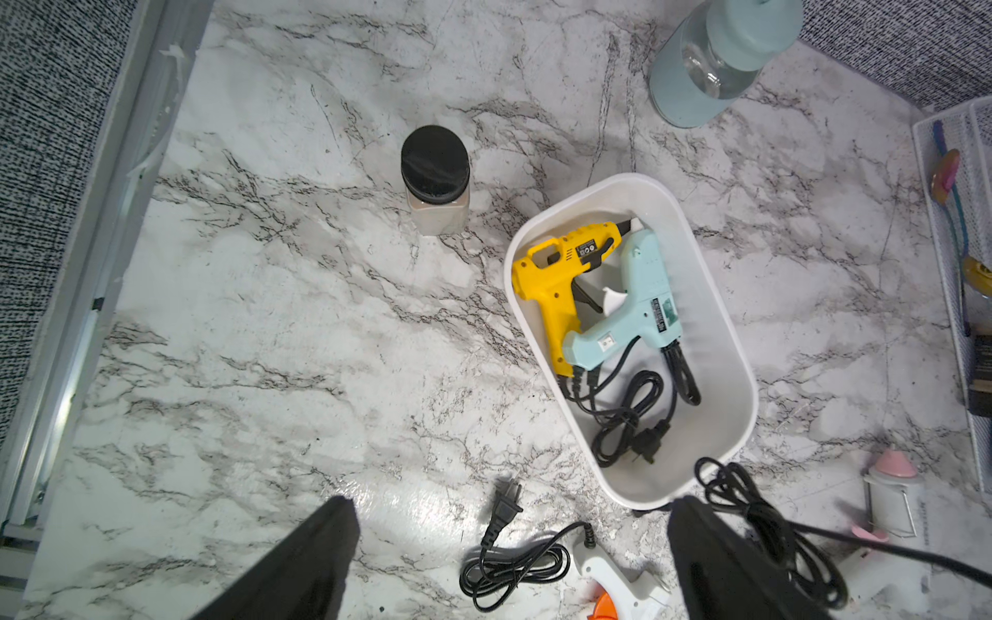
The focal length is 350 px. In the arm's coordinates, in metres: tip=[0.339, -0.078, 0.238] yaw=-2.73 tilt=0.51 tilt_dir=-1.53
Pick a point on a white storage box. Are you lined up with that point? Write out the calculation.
White storage box: at (711, 429)
Where the gripper would land: (457, 374)
Error right in the picture ≈ 0.225 m
Error up in the picture ≈ -0.046 m
Picture right, in the arm's axes = (cos(yaw), sin(yaw)) = (cos(-2.73), sin(-2.73)) = (-0.916, -0.400)
Picture up, in the arm's axes = (-sin(yaw), cos(yaw)) = (0.400, -0.916)
Move = error right × picture right + error up × picture up = 0.225 × (-0.916, -0.400) + (-0.046) × (0.400, -0.916) = (-0.225, -0.048) m
New position = tip + move = (0.339, -0.078) + (-0.225, -0.048) = (0.114, -0.126) m
Length of the move = √((-0.225)² + (-0.048)²) = 0.230 m
Lined up (within 0.02 m)? 0.230 ≥ 0.02, so no
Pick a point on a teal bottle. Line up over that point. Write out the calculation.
Teal bottle: at (731, 35)
Where the gripper would land: (457, 374)
Error right in the picture ≈ 0.196 m
Error up in the picture ≈ 0.247 m
Picture right, in the arm's axes = (cos(yaw), sin(yaw)) = (cos(-2.73), sin(-2.73)) = (-0.916, -0.400)
Picture up, in the arm's axes = (-sin(yaw), cos(yaw)) = (0.400, -0.916)
Move = error right × picture right + error up × picture up = 0.196 × (-0.916, -0.400) + 0.247 × (0.400, -0.916) = (-0.081, -0.305) m
New position = tip + move = (0.339, -0.078) + (-0.081, -0.305) = (0.258, -0.383) m
Length of the move = √((-0.081)² + (-0.305)²) = 0.316 m
Lined up to begin with (within 0.02 m)? 0.316 ≥ 0.02, so no
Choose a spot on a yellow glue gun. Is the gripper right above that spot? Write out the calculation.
Yellow glue gun: at (542, 285)
Where the gripper would land: (457, 374)
Error right in the picture ≈ 0.066 m
Error up in the picture ≈ 0.075 m
Picture right, in the arm's axes = (cos(yaw), sin(yaw)) = (cos(-2.73), sin(-2.73)) = (-0.916, -0.400)
Picture up, in the arm's axes = (-sin(yaw), cos(yaw)) = (0.400, -0.916)
Move = error right × picture right + error up × picture up = 0.066 × (-0.916, -0.400) + 0.075 × (0.400, -0.916) = (-0.030, -0.095) m
New position = tip + move = (0.339, -0.078) + (-0.030, -0.095) = (0.309, -0.173) m
Length of the move = √((-0.030)² + (-0.095)²) = 0.100 m
Lined up (within 0.02 m)? 0.100 ≥ 0.02, so no
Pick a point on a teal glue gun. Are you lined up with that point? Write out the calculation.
Teal glue gun: at (646, 317)
Where the gripper would land: (457, 374)
Error right in the picture ≈ 0.158 m
Error up in the picture ≈ 0.049 m
Picture right, in the arm's axes = (cos(yaw), sin(yaw)) = (cos(-2.73), sin(-2.73)) = (-0.916, -0.400)
Picture up, in the arm's axes = (-sin(yaw), cos(yaw)) = (0.400, -0.916)
Move = error right × picture right + error up × picture up = 0.158 × (-0.916, -0.400) + 0.049 × (0.400, -0.916) = (-0.125, -0.108) m
New position = tip + move = (0.339, -0.078) + (-0.125, -0.108) = (0.214, -0.186) m
Length of the move = √((-0.125)² + (-0.108)²) = 0.165 m
Lined up (within 0.02 m)? 0.165 ≥ 0.02, so no
